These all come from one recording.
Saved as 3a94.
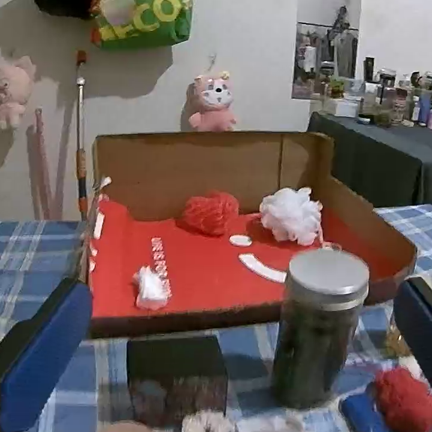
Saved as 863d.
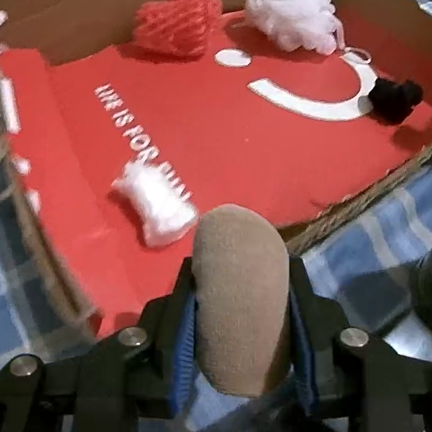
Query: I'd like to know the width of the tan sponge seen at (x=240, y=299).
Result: Maybe 25 millimeters.
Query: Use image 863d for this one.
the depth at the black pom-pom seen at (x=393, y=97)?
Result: 278 millimeters from the camera.
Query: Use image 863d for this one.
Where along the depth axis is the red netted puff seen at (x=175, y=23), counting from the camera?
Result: I'd estimate 290 millimeters.
